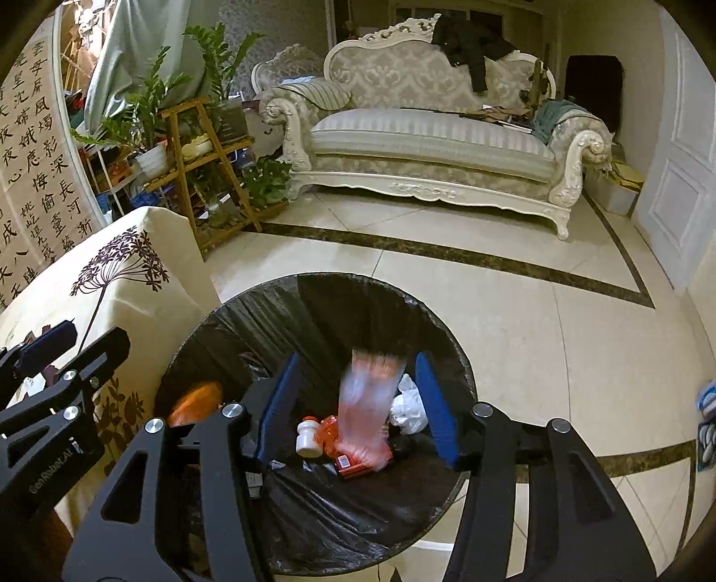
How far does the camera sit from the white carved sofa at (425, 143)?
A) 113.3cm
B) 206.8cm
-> A
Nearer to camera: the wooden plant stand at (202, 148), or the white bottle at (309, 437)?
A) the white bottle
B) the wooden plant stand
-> A
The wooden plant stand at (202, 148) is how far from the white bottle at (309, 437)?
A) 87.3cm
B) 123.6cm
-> B
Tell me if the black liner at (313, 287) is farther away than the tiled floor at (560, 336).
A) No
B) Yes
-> A
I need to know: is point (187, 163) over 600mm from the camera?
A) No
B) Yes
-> B
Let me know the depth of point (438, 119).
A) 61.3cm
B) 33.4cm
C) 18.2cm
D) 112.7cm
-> D
